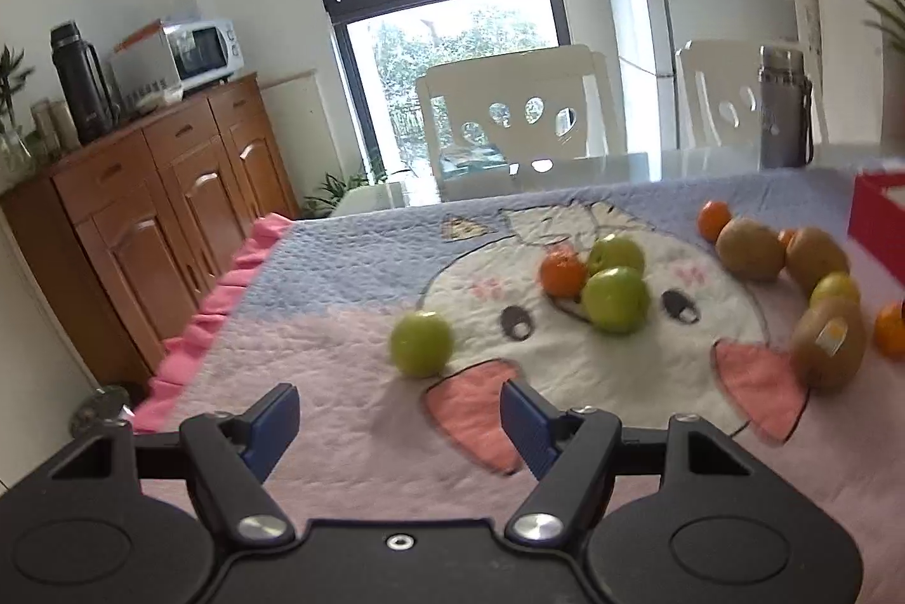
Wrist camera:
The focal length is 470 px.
### For the slowest grab of the green apple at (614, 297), should the gripper parked at the left or right edge of the picture be used?
[A] left
[B] right
A

### Compared with the green apple, which side edge of the frame is the green fruit at (423, 337) farther from, left or right?
[A] left
[B] right
B

